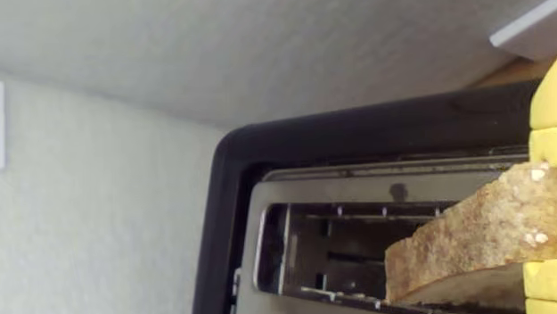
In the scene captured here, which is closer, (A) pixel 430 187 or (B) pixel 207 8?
(A) pixel 430 187

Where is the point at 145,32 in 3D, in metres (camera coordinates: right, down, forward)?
(-0.098, -0.092, 0.488)

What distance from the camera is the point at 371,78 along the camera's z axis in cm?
58.8

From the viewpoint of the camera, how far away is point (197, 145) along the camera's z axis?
0.59 meters

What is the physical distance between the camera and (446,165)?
332 mm

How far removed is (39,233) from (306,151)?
0.21m

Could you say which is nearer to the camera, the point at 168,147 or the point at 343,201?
the point at 343,201

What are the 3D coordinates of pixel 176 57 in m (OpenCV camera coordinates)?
(-0.079, -0.079, 0.520)

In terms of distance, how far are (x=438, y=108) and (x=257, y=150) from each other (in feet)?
0.40

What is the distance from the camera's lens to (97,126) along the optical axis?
534mm

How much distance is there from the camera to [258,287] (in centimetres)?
39.2

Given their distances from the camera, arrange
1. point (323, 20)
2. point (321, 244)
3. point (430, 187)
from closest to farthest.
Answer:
point (430, 187)
point (321, 244)
point (323, 20)

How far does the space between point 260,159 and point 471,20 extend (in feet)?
0.72

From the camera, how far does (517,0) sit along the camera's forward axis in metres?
0.53

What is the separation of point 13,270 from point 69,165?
0.329ft

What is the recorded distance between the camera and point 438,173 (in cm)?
33.3

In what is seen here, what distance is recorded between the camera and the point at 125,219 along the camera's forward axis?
512 mm

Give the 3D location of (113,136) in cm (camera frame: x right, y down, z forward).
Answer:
(-13.6, -1.9, 53.9)

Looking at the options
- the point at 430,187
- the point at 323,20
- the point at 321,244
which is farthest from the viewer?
the point at 323,20

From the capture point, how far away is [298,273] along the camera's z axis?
40.0 cm

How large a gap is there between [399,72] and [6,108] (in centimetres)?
32.5

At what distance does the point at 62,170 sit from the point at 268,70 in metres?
0.19

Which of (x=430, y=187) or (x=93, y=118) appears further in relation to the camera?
(x=93, y=118)
